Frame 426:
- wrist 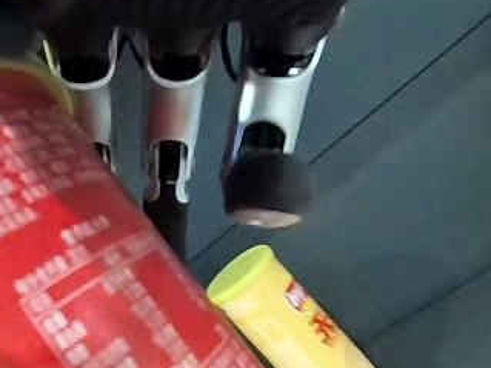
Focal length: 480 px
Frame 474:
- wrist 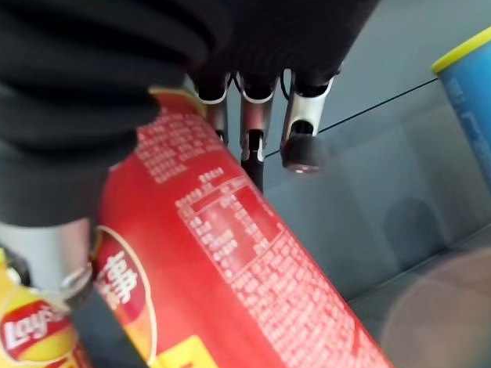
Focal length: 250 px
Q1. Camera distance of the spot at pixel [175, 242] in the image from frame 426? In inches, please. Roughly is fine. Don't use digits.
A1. Seven inches.

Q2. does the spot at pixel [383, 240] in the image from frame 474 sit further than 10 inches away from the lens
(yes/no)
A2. Yes.

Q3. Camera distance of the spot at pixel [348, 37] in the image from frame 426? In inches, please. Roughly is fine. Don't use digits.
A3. Twenty-three inches.

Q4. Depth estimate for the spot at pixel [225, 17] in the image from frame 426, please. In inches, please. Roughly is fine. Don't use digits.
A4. Three inches.

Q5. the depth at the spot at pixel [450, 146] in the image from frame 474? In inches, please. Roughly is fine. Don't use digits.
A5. Sixteen inches.

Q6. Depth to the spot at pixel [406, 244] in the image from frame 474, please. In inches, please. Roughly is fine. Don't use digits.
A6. Fourteen inches.

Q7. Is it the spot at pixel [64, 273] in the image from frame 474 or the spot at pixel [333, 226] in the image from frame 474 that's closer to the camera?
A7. The spot at pixel [64, 273] in the image from frame 474.

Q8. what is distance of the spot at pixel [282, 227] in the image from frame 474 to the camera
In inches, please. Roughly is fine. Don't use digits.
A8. Four inches.

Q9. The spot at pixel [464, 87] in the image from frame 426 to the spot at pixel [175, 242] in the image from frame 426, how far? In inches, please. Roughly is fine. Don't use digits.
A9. Nineteen inches.

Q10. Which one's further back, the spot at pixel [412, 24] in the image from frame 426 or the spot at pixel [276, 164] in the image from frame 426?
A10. The spot at pixel [412, 24] in the image from frame 426.

